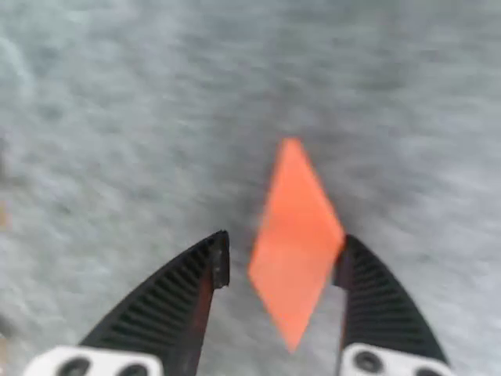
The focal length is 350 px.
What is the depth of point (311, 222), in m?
0.116
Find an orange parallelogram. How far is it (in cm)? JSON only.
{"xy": [298, 246], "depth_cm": 12.0}
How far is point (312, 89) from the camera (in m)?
0.111
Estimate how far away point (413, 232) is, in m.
0.130
